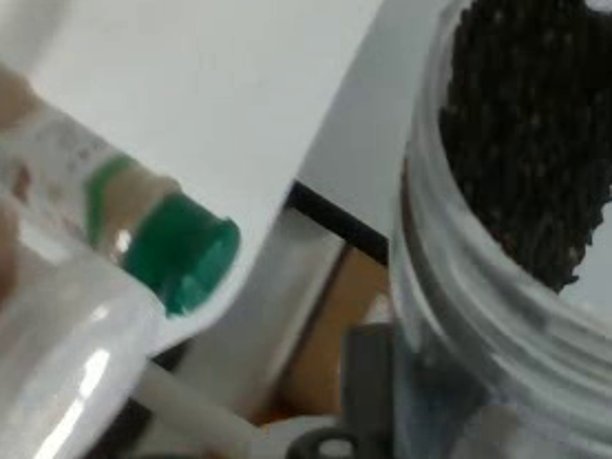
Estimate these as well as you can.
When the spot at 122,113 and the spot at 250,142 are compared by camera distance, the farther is the spot at 250,142.
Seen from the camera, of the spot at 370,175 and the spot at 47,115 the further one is the spot at 370,175.
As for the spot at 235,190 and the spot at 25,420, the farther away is the spot at 235,190.
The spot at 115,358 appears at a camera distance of 35.5 cm.
